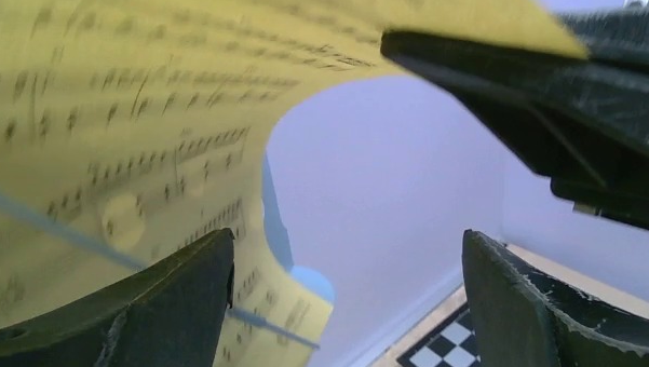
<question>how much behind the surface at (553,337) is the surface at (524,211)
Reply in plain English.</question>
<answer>Estimated 83.8 centimetres.</answer>
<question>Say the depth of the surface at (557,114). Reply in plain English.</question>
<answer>About 10.8 centimetres from the camera.</answer>
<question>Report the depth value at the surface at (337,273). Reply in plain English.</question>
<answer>It's roughly 67.8 centimetres from the lens.</answer>
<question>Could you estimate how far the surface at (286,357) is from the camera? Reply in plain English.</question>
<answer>Its depth is about 23.5 centimetres.</answer>
